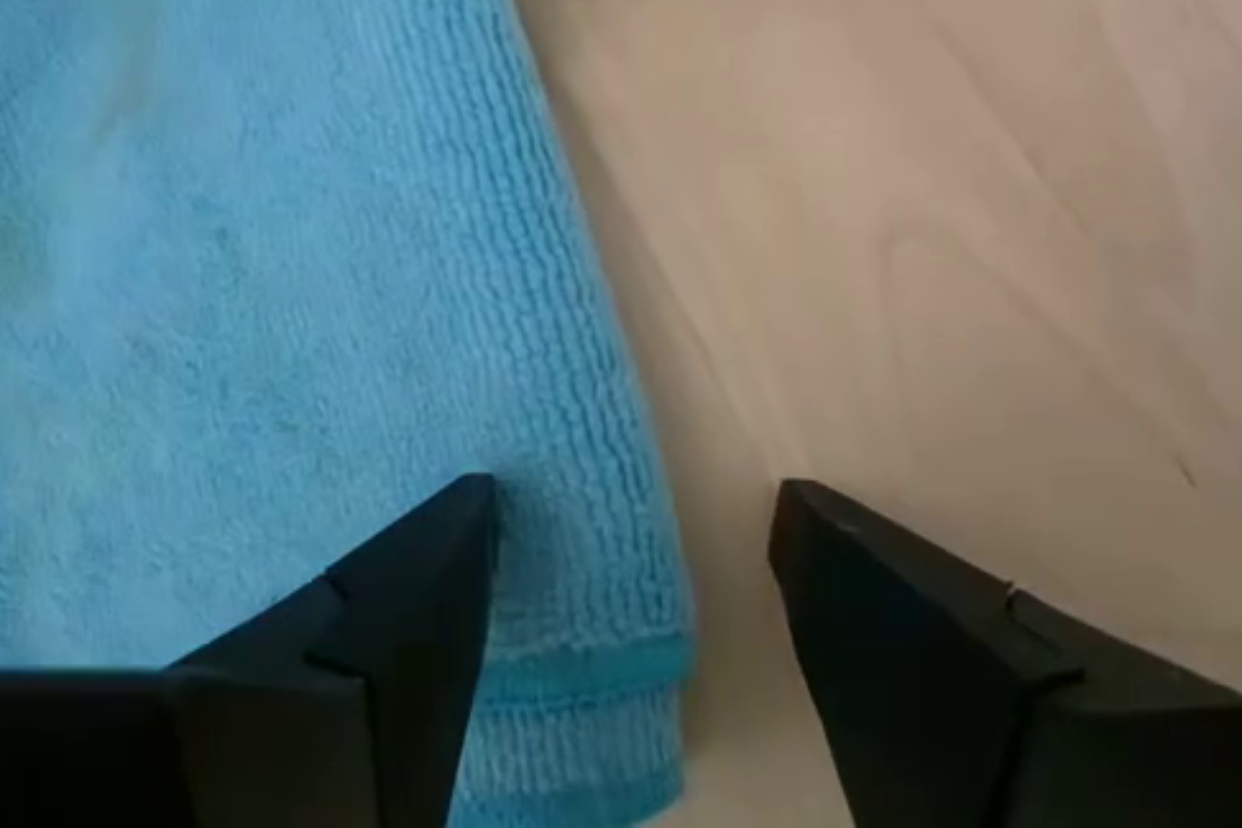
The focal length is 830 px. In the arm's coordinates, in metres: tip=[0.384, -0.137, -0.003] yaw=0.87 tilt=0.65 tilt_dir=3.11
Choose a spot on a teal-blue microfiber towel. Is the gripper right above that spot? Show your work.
Teal-blue microfiber towel: at (203, 103)
Where the gripper would land: (640, 520)
Offset right in the image ≈ -0.079 m
Offset up in the image ≈ 0.072 m
Image right, in the arm's axes = (cos(yaw), sin(yaw)) = (cos(0.87), sin(0.87)) = (0.645, 0.764)
Image up, in the arm's axes = (-sin(yaw), cos(yaw)) = (-0.764, 0.645)
Move = offset right × image right + offset up × image up = -0.079 × (0.645, 0.764) + 0.072 × (-0.764, 0.645) = (-0.106, -0.014) m
Goal = tip + move = (0.384, -0.137) + (-0.106, -0.014) = (0.278, -0.151) m
Distance to move = √((-0.106)² + (-0.014)²) = 0.107 m
Lined up (within 0.02 m)? 0.107 ≥ 0.02, so no
